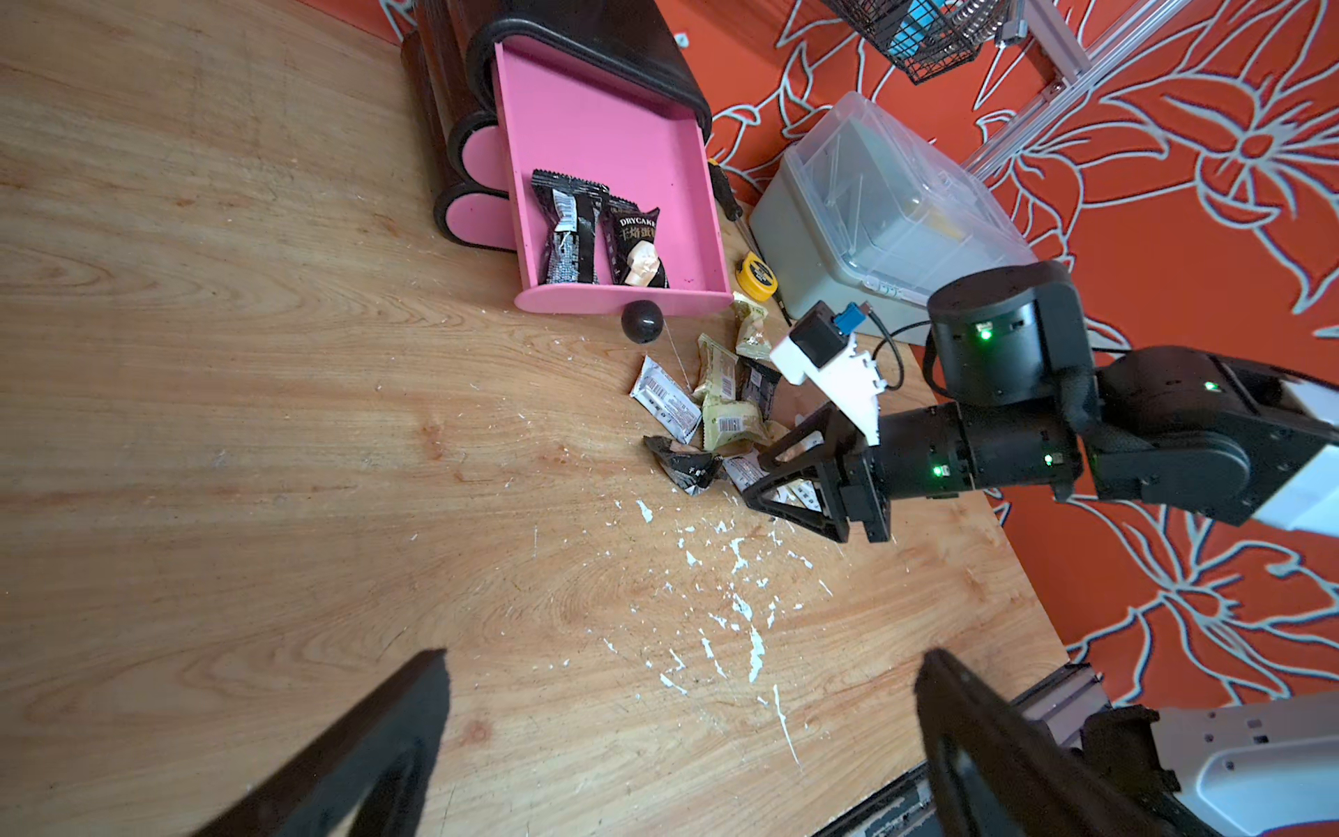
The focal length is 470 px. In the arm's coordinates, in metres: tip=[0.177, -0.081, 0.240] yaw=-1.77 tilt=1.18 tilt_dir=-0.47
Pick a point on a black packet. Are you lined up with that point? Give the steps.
Black packet: at (574, 199)
Going straight down, the gripper lands at: (451, 731)
Offset right in the picture ≈ -0.019 m (measured parallel to the ground, though from here the point appears right of the landing spot)
Offset up in the picture ≈ 0.277 m
Picture right, in the arm's axes = (cos(yaw), sin(yaw)) = (cos(-1.77), sin(-1.77)) = (-0.198, -0.980)
Picture up, in the arm's axes = (-sin(yaw), cos(yaw)) = (0.980, -0.198)
Move = offset right · picture right + offset up · picture up = -0.019 · (-0.198, -0.980) + 0.277 · (0.980, -0.198) = (0.275, -0.036) m
New position = tip + move = (0.177, -0.081) + (0.275, -0.036) = (0.452, -0.117) m
Length of the move = √(0.275² + (-0.036)²) = 0.277 m
Lined up (within 0.02 m)? 0.277 ≥ 0.02, so no
